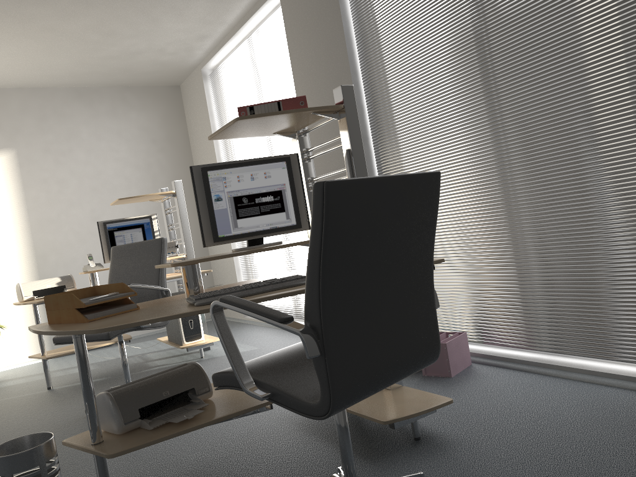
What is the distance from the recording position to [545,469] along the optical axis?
187 centimetres

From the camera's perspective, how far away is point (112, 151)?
649 centimetres

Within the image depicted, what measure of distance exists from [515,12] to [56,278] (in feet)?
13.3

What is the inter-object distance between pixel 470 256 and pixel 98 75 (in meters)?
4.76

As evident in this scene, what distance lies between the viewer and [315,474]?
2.13 m

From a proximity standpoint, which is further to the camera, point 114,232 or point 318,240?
point 114,232

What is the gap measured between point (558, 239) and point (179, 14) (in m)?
3.78

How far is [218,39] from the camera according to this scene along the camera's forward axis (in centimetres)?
561

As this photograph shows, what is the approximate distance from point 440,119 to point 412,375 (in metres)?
1.52

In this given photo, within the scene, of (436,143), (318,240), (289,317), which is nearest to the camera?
(318,240)

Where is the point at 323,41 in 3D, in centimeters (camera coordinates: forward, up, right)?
(410, 147, 4)

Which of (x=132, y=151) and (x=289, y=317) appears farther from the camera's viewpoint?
(x=132, y=151)

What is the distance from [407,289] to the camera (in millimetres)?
1584

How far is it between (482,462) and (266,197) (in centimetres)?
144

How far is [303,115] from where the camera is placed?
8.36 ft

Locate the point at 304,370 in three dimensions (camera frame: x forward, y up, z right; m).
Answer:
(1.64, -0.39, -0.04)

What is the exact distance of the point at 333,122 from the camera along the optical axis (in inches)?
164

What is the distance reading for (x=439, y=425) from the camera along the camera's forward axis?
2.39 m

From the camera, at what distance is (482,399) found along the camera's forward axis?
8.59ft

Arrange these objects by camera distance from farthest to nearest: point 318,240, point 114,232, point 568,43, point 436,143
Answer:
point 114,232
point 436,143
point 568,43
point 318,240

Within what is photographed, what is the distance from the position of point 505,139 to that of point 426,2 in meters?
1.00

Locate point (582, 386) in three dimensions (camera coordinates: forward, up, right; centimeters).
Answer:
(258, -69, 124)

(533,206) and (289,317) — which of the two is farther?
(533,206)
